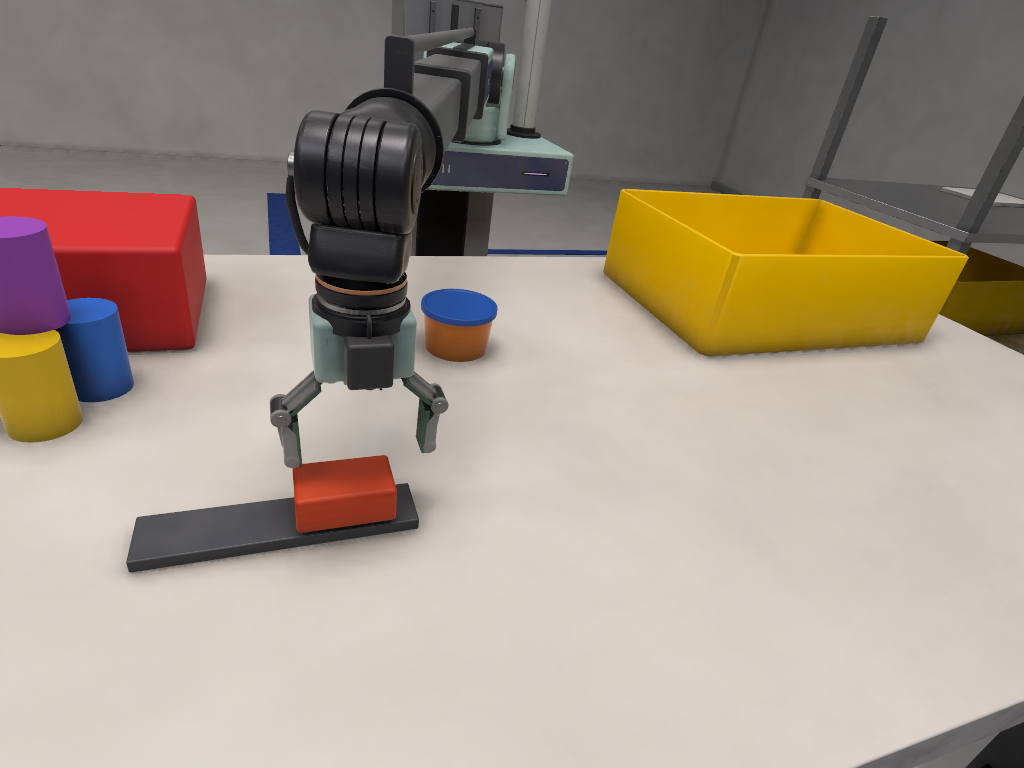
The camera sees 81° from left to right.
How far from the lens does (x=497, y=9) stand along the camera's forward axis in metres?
1.320

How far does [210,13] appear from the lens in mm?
4383

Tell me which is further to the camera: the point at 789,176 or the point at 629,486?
the point at 789,176

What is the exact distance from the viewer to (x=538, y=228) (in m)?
4.350

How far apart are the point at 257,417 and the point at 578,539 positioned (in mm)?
356

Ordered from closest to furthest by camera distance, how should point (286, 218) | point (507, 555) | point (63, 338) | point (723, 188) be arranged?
point (507, 555) → point (63, 338) → point (286, 218) → point (723, 188)

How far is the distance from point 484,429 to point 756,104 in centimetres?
649.1

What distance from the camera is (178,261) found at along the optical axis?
0.671 metres

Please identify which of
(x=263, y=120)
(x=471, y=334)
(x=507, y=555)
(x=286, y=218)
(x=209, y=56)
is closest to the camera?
(x=507, y=555)

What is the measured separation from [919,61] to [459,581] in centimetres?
562.6

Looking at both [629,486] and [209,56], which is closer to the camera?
[629,486]

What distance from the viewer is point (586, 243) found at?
164.92 inches

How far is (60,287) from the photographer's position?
56.0 centimetres

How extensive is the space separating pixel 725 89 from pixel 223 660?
686.2 centimetres

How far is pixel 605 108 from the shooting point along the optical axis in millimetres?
5733

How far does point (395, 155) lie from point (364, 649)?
33.1 centimetres

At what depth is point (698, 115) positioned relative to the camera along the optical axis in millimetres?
6091

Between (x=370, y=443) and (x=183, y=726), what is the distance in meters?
0.300

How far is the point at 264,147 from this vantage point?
194.87 inches

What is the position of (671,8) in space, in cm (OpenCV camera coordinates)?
(144.4, -340.0, 545.1)

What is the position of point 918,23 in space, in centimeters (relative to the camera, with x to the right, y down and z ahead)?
(300.3, -266.3, 444.8)

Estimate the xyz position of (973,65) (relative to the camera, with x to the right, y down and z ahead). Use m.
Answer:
(3.159, -2.180, 4.122)

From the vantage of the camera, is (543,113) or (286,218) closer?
(286,218)
